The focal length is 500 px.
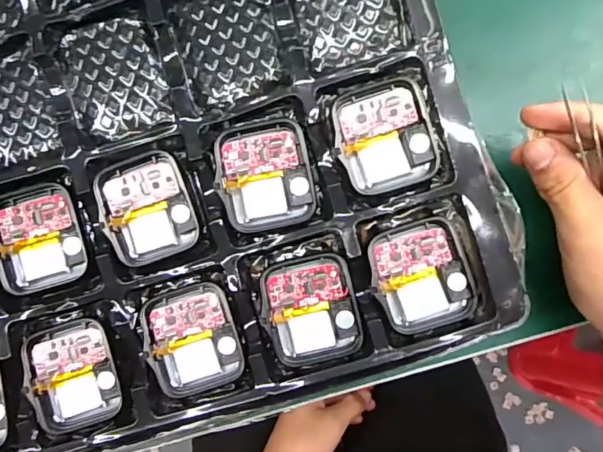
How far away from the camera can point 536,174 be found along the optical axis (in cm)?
27.0

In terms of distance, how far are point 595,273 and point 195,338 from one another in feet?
0.648

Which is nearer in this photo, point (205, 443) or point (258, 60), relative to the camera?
point (258, 60)

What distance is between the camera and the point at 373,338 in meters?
0.199

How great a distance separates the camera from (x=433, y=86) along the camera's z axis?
0.205 meters

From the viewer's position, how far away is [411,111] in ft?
0.677

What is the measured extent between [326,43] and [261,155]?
0.178ft

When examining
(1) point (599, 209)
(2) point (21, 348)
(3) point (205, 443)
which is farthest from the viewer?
(3) point (205, 443)

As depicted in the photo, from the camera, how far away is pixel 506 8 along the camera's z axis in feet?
1.064

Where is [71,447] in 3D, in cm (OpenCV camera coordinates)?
(-9.6, 9.2, 19.5)

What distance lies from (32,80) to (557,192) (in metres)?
0.254

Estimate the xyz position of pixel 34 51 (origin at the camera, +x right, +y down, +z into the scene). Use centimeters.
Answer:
(-11.2, -7.3, 20.8)

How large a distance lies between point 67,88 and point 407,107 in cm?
14.2

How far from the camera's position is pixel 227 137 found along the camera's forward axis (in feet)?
0.663

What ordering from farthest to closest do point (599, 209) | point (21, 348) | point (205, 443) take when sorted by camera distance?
point (205, 443) > point (599, 209) > point (21, 348)

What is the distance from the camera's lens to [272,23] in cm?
21.3

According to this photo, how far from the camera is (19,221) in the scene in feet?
0.666

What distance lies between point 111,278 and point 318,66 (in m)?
0.123

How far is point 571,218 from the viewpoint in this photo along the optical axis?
0.257 m

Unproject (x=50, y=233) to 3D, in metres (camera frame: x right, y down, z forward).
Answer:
(-0.107, 0.003, 0.204)

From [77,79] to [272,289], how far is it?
0.121 metres

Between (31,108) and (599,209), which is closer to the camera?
(31,108)

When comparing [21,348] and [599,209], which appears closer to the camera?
[21,348]
